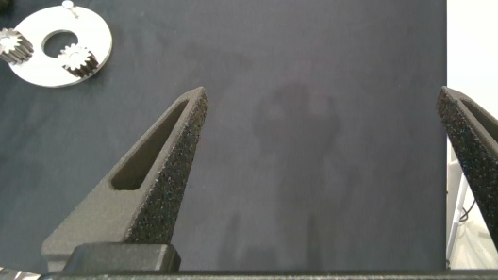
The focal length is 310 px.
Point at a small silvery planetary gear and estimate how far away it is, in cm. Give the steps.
Pixel: (9, 45)
Endpoints: (2, 59), (18, 32)
Size in pixels = √((18 - 2)² + (59 - 32)²) = 31 px
Real size ≈ 4.3 cm
Depth = focal length × real size / size in pixels = 310 × 4.3 / 31 = 43.0 cm
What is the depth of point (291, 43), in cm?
52.2
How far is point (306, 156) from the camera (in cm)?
45.5
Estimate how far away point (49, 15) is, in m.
0.47
